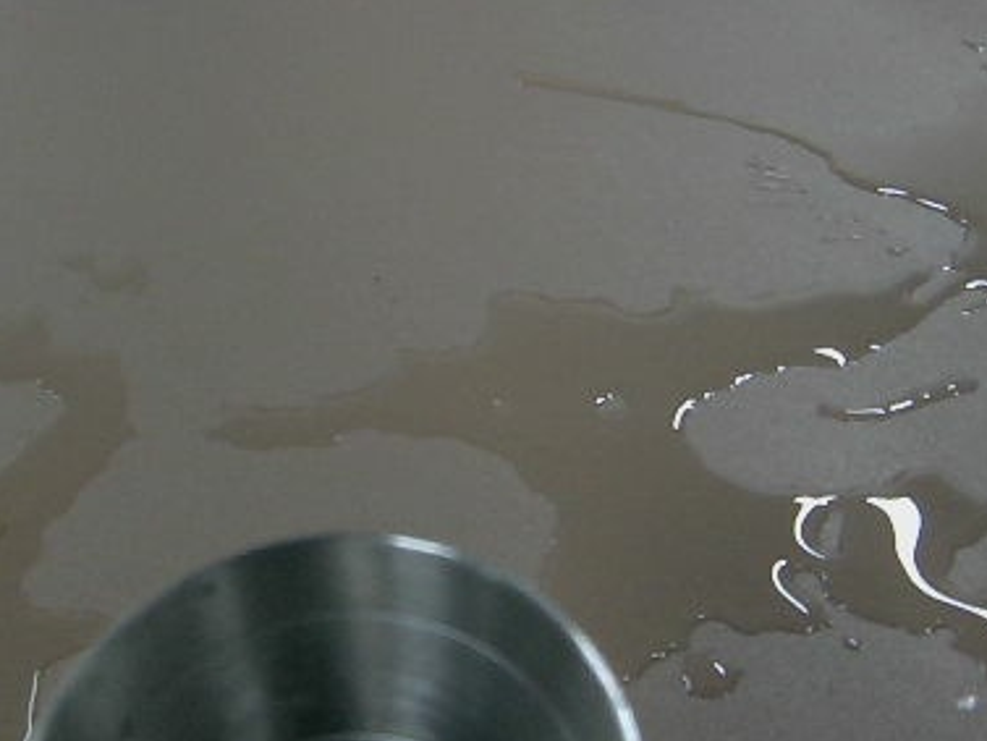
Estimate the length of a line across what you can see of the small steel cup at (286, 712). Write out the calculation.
True size ≈ 4.6 cm
Edges: (48, 712), (629, 712)
Apparent size = 629 - 48 = 581 px
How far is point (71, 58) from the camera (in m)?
0.435
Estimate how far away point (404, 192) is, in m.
0.361
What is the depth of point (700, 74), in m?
0.411
